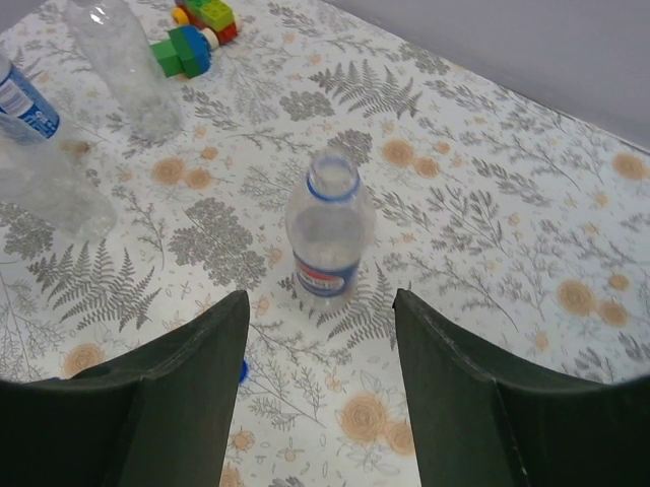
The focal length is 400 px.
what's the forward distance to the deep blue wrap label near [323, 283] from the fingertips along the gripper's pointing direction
4.2 inches
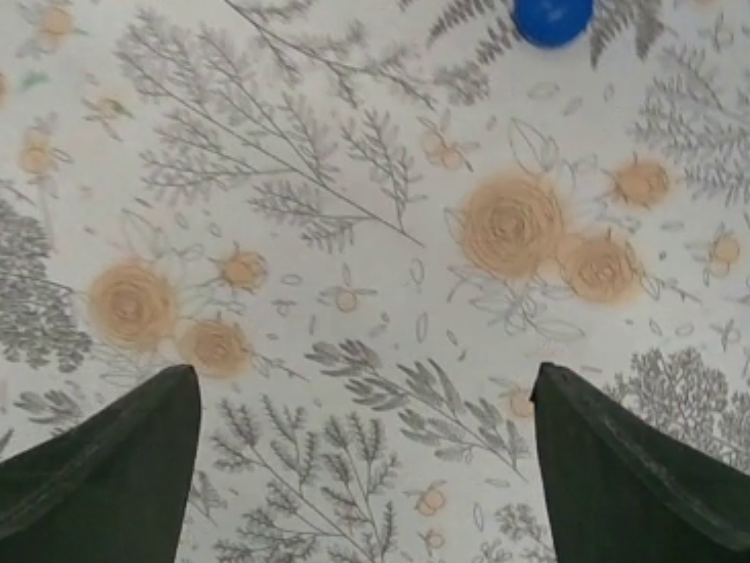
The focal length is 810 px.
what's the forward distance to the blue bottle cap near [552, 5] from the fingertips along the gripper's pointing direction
7.9 inches
